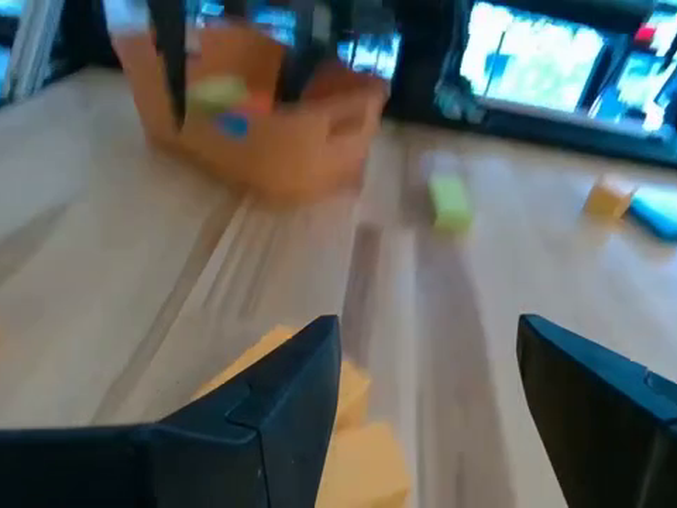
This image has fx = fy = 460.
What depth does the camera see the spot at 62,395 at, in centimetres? Roughly 21.6 cm
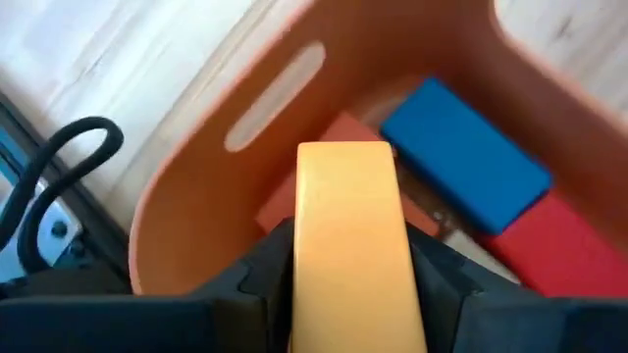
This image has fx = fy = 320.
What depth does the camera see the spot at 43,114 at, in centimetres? Roughly 20.3 cm
